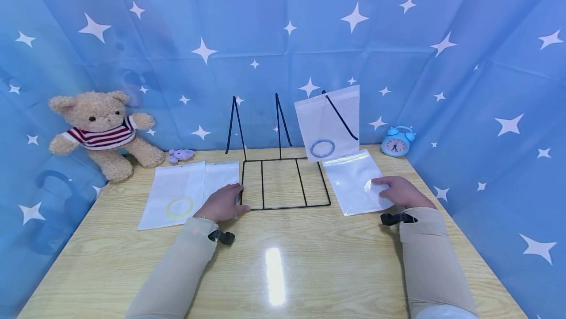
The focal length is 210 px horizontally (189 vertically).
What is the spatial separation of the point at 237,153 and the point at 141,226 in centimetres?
36.4

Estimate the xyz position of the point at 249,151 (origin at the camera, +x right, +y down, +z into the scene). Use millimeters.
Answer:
(-101, -31, 777)

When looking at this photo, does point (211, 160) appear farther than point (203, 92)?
Yes

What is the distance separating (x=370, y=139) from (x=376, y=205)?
299mm

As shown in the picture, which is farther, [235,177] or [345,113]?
[235,177]

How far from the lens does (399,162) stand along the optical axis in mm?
736

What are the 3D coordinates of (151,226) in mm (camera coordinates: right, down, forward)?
(-322, 193, 537)

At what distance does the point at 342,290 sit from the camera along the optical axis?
1.450ft

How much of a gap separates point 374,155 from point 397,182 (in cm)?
27.4

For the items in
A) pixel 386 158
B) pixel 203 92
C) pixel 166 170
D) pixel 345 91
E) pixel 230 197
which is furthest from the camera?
pixel 386 158

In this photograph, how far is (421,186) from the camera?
0.641 meters

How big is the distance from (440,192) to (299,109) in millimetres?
520

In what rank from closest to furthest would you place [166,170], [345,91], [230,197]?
[345,91], [230,197], [166,170]

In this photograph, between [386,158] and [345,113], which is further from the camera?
[386,158]

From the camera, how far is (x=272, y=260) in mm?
483

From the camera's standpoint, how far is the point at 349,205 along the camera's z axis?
1.959 ft

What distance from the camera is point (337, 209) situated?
59.0 cm

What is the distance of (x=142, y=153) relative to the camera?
26.56 inches

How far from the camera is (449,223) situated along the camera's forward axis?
21.80 inches

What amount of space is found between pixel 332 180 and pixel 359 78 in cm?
35.1

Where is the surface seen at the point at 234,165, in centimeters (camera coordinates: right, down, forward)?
(-14.5, 2.4, 70.3)

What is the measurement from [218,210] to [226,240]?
85 millimetres

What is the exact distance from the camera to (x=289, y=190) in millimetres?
635
